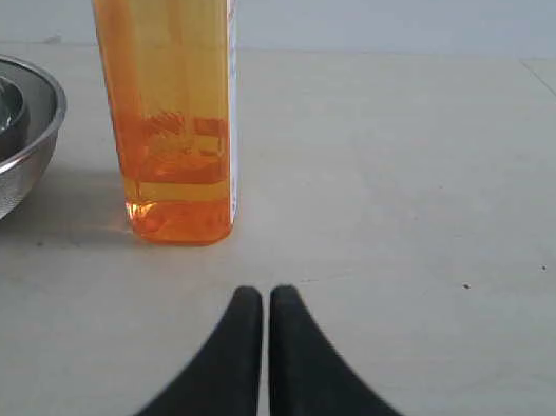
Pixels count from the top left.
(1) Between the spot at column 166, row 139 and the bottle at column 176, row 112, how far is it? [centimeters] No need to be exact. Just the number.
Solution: 2
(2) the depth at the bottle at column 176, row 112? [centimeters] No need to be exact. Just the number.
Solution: 30
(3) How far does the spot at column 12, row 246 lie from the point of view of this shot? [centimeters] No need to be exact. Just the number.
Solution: 36
